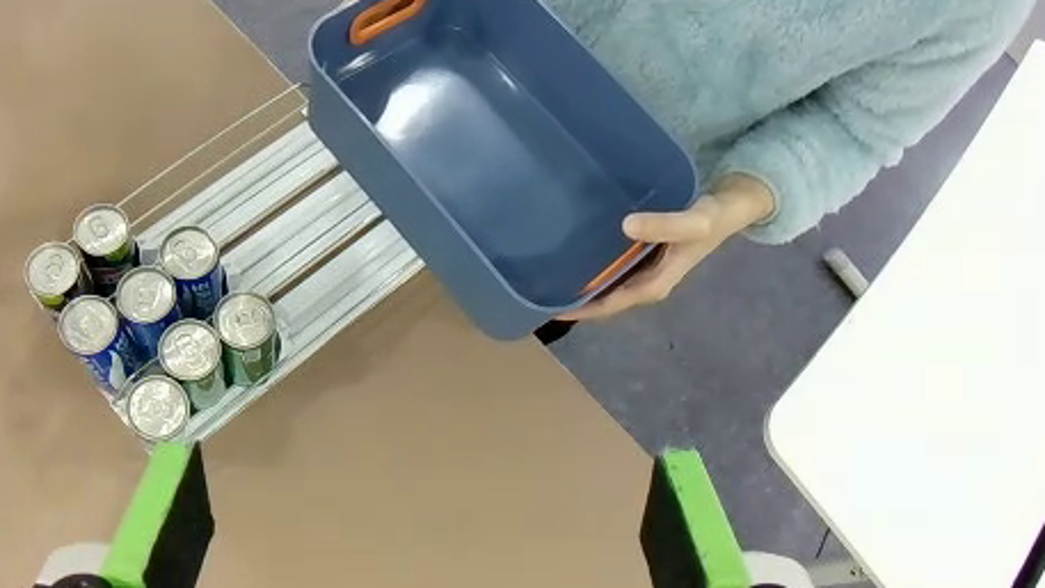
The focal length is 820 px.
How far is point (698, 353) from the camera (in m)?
1.86
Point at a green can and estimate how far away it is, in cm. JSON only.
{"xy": [248, 332], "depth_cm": 66.7}
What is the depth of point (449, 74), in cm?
72.2
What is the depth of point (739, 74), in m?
0.67
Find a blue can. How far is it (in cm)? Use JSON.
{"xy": [147, 307], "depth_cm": 66.0}
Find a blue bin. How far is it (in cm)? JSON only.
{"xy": [501, 149], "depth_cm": 70.2}
